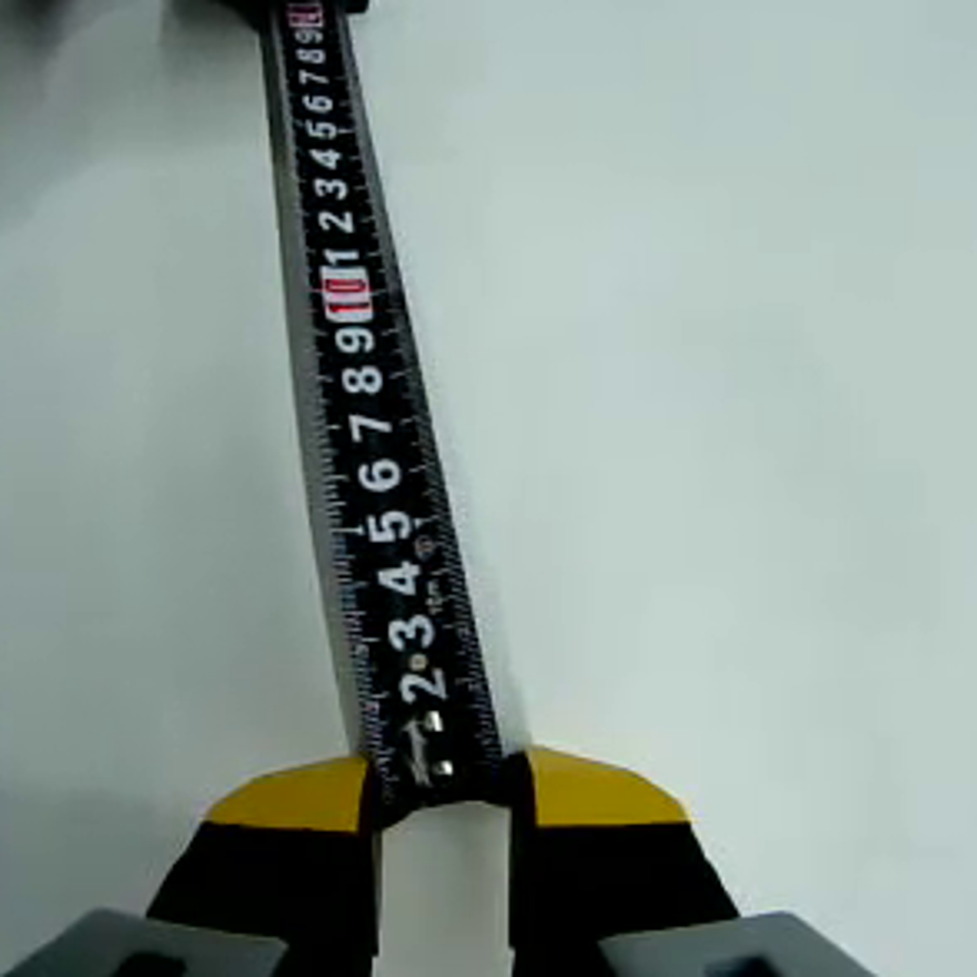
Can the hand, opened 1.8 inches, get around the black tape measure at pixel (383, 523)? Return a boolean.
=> True
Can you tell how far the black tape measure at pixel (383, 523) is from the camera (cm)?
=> 12.3 centimeters.
